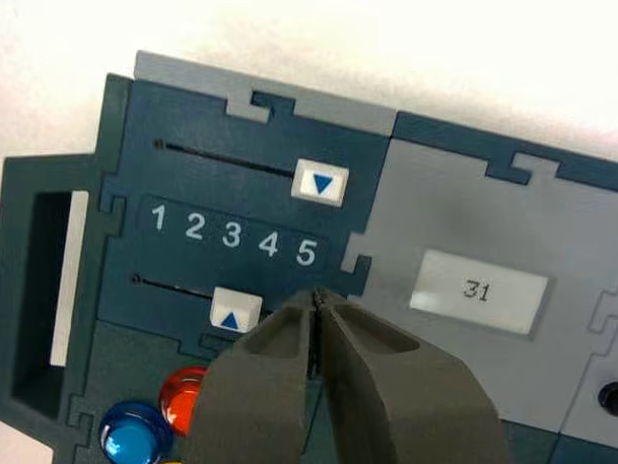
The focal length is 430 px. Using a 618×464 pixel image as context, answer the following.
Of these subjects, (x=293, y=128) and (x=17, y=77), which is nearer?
(x=293, y=128)

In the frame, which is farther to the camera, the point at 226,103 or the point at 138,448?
the point at 138,448

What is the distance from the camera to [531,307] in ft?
0.56

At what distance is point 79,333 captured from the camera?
0.581ft

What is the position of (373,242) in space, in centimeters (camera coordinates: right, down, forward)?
(2.4, 0.4, 16.7)

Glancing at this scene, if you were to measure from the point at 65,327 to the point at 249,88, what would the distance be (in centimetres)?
20.5

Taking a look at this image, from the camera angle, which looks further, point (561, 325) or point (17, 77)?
point (17, 77)

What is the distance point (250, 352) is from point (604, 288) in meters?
0.15

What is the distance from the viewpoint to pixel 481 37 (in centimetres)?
23.0

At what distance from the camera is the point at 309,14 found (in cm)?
23.0

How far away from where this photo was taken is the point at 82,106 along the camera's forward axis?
243 mm

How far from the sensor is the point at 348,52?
0.766 ft

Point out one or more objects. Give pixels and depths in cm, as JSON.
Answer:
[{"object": "top slider", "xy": [320, 180], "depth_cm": 15.6}]

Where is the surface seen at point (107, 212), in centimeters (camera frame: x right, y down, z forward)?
(-8.0, -0.8, 16.6)

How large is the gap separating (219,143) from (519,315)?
13.3 cm

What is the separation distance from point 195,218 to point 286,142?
4.6 centimetres

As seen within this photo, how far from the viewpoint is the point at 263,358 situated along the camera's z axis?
8.6 centimetres

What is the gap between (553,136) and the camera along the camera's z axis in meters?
0.24
